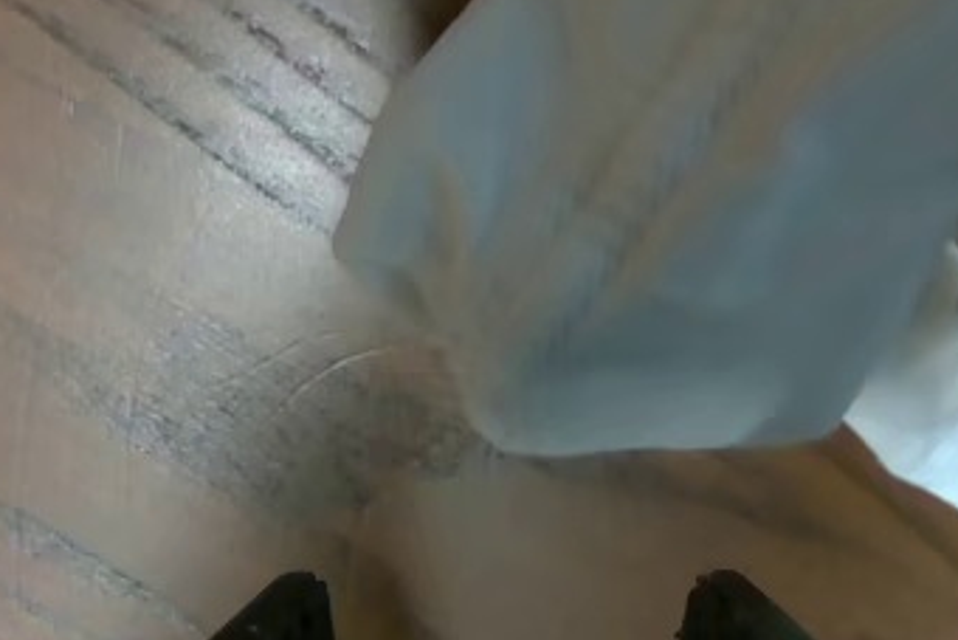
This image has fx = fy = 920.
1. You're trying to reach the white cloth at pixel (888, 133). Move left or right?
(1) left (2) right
2
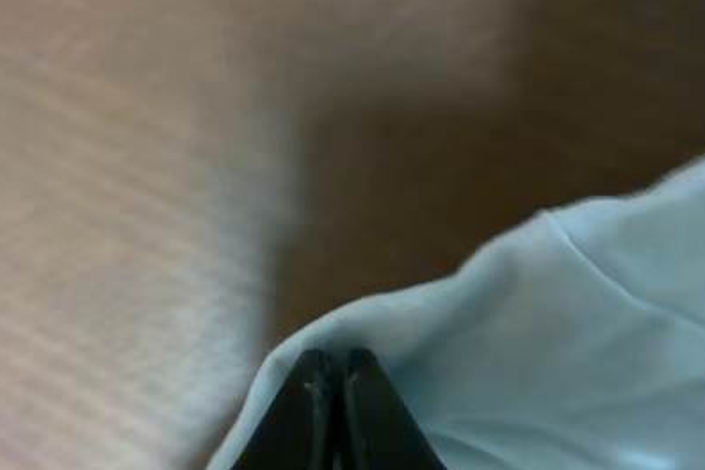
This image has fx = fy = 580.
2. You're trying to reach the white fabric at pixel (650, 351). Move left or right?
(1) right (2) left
1
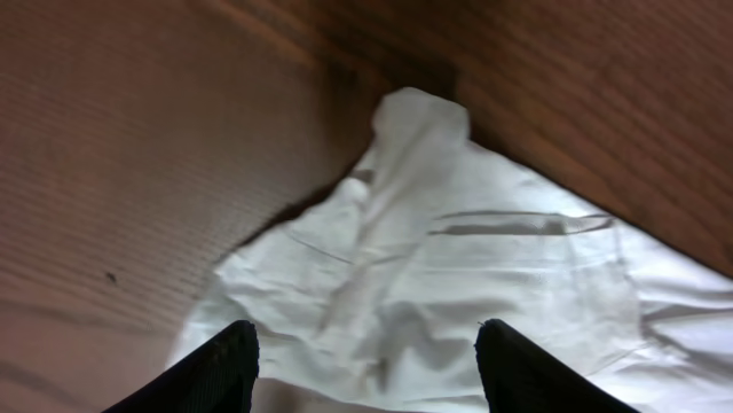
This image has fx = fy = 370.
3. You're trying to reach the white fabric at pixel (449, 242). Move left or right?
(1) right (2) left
1
